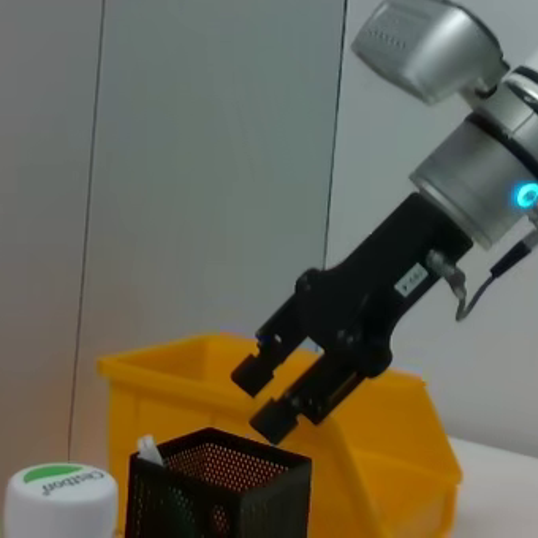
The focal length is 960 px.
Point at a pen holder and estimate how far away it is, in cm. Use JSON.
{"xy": [200, 491], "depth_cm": 48.5}
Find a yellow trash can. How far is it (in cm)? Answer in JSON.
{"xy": [386, 478], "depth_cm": 68.4}
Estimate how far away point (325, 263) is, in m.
1.07
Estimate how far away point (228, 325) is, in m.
0.91
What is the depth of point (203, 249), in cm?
85.7
